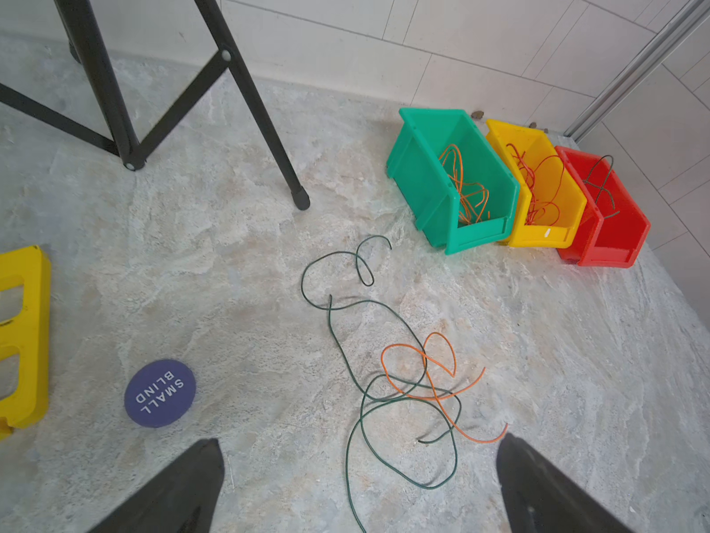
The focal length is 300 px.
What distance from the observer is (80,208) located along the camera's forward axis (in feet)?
0.936

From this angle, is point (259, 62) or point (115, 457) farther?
point (259, 62)

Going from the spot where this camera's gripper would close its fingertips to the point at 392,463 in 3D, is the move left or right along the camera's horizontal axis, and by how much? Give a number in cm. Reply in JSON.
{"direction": "right", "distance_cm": 3.1}

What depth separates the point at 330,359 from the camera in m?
0.284

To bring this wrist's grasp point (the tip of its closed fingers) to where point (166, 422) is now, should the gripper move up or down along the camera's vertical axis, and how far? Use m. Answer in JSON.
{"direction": "down", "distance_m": 0.055}

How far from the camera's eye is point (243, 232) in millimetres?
324

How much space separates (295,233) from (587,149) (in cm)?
76.7

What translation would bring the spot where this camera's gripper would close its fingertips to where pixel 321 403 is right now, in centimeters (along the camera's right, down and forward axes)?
(-3.2, 6.1, 16.9)

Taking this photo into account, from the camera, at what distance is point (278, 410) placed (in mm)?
250

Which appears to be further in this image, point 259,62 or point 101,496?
point 259,62

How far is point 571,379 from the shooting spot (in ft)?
1.179

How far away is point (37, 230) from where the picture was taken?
26.5cm

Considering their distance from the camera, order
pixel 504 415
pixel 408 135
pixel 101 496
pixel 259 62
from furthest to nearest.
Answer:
pixel 259 62, pixel 408 135, pixel 504 415, pixel 101 496

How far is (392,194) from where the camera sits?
0.423 meters

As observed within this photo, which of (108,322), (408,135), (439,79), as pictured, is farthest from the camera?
(439,79)

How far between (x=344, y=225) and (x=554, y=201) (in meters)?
0.333

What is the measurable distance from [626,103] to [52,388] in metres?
1.003

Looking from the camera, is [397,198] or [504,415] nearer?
[504,415]

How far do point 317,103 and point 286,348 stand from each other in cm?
36.2

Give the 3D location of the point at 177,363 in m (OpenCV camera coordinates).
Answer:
(-0.145, 0.075, 0.244)

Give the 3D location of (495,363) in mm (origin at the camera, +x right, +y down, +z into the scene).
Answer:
(163, 106, 336)

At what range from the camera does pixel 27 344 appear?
212mm

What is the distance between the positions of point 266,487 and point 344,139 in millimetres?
406

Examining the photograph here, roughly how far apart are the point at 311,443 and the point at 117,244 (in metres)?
0.243

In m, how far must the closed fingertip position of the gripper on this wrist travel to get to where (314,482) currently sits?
0.179

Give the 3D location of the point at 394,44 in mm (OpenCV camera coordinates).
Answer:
(65, -333, 491)

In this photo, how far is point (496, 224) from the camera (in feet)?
1.283
